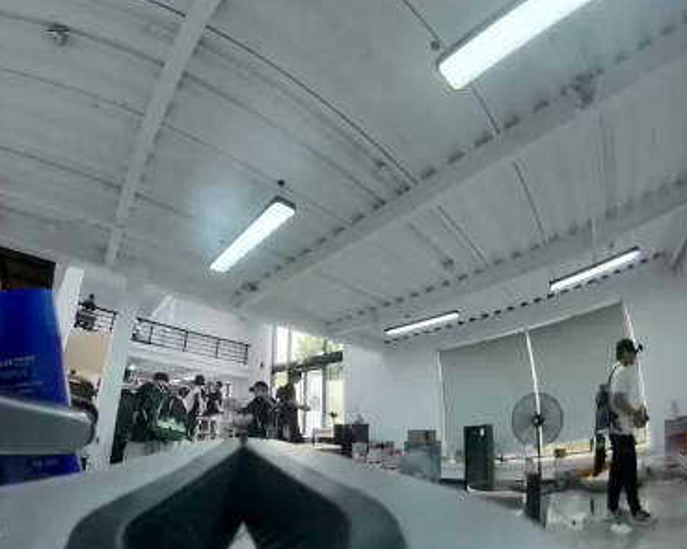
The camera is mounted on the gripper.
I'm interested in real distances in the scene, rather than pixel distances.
Determine the distance from the spot at pixel <416, 311> to the spot at pixel <114, 64>.
Answer:
4.2 m
Between the spot at pixel <211, 304> and the spot at pixel <56, 164>, how far is it?
Answer:
2.5 m
How far into the scene is the spot at pixel <103, 389>, counting from the camera?
Answer:
2.0 m
depth of the spot at pixel <416, 311>
Answer:
4.1 m
Let me know the depth of the spot at pixel <95, 458>.
Answer:
1.4 m
